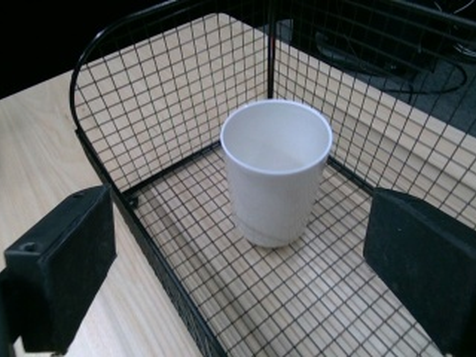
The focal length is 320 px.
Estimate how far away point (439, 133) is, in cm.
34.8
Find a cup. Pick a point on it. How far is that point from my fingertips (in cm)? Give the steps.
Where the fingertips would meet: pixel (233, 197), depth ≈ 11.2 cm
Cup: pixel (277, 134), depth ≈ 26.3 cm
Forward = object depth − fingertip depth = 26.3 − 11.2 = 15.1 cm
Right of the fingertips ≈ 4.8 cm
Down from the fingertips ≈ -4.2 cm
Total distance = √(forward² + right² + down²) = √(15.1² + 4.8² + (-4.2)²) = 16.4 cm
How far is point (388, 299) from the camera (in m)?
0.245
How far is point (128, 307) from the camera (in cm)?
26.3
